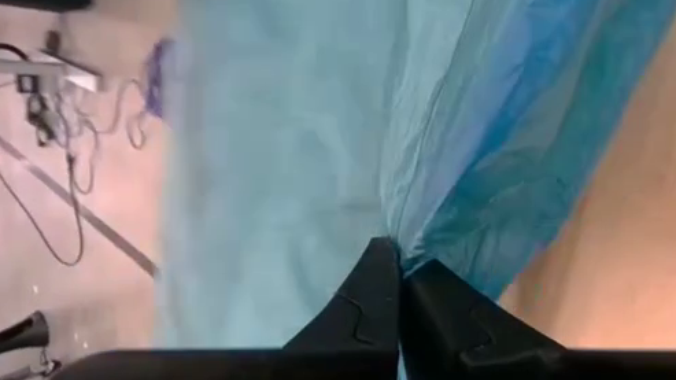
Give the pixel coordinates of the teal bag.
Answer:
[403,213]

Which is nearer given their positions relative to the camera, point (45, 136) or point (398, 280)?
point (398, 280)

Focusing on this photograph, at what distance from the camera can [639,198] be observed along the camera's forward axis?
12.9 centimetres

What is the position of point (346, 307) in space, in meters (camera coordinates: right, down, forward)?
(0.001, 0.018, 0.069)

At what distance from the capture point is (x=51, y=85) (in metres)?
2.470

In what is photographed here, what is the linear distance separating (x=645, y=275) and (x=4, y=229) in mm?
4151

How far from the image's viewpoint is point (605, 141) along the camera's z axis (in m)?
0.134

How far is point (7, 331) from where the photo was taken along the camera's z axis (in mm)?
3076

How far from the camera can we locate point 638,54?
124 mm

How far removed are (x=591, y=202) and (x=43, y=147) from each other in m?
3.140

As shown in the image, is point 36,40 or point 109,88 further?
point 36,40

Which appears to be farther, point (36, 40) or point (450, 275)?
point (36, 40)

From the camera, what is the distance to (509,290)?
0.519 ft

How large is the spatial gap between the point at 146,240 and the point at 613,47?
2.184 meters

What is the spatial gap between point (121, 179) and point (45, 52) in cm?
90.8

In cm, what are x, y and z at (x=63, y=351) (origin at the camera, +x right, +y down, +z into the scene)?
(-180.3, 106.7, 301.5)

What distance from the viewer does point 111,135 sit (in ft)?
6.954

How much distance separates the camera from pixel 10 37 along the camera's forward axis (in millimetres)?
2575
